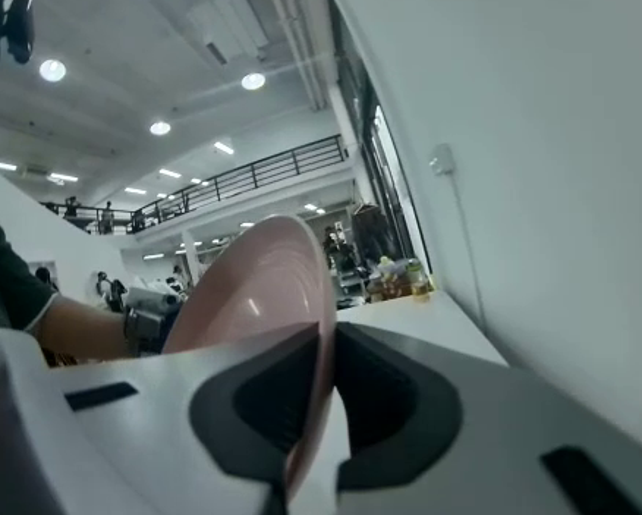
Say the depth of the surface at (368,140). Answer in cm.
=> The surface at (368,140) sits about 321.7 cm away.
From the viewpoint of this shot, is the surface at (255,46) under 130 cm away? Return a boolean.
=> False
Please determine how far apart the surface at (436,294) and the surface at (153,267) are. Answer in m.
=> Straight line: 7.647 m.
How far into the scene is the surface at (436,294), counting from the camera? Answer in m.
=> 0.903 m.
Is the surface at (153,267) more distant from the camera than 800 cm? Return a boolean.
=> False
